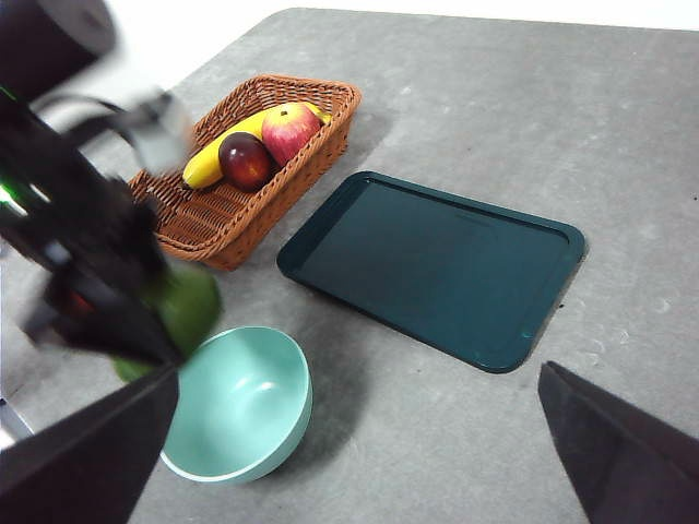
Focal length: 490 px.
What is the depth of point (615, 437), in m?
0.091
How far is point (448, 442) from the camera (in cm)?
35.6
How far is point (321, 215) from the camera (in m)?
0.541
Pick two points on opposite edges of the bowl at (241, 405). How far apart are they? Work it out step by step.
True size ≈ 11.6 cm
Opposite edges: (224, 483), (261, 326)
Apparent size = sqrt((261 - 224)^2 + (483 - 326)^2) = 161 px
